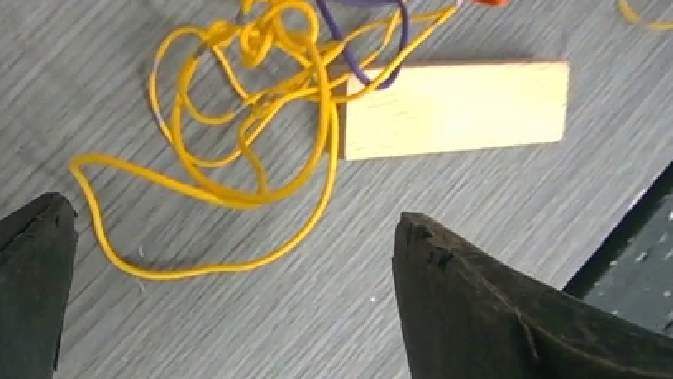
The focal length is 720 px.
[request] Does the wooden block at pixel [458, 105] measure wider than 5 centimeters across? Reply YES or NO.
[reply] NO
